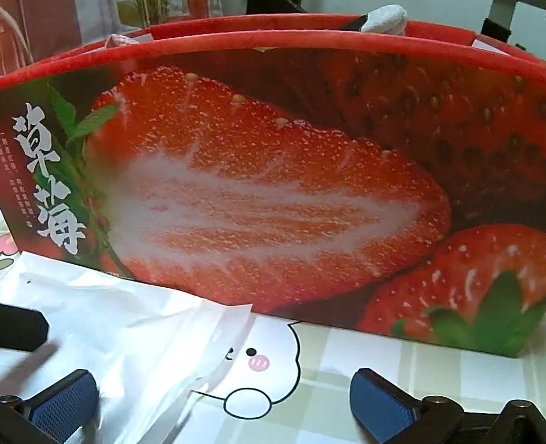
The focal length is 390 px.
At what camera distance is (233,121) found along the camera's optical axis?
137mm

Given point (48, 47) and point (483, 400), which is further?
point (48, 47)

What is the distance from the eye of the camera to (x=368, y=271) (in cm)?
15.6

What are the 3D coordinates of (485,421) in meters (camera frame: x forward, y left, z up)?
(0.077, -0.054, -0.046)

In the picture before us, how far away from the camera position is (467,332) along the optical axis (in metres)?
0.158

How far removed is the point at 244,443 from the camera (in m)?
0.133

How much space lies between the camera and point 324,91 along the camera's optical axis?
123 mm

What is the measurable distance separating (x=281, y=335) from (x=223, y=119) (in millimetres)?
102

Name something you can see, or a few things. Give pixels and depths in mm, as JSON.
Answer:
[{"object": "checked tablecloth", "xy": [399, 364], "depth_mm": 162}]

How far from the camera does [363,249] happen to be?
15.1cm

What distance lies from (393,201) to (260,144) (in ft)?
0.170

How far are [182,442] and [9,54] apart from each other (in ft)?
2.175

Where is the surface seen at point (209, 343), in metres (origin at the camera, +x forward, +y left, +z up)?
(0.175, 0.029, -0.056)

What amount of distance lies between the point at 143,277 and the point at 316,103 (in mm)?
130

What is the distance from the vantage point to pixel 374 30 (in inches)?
7.53

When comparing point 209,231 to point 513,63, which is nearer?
point 513,63

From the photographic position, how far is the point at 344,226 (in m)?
0.148
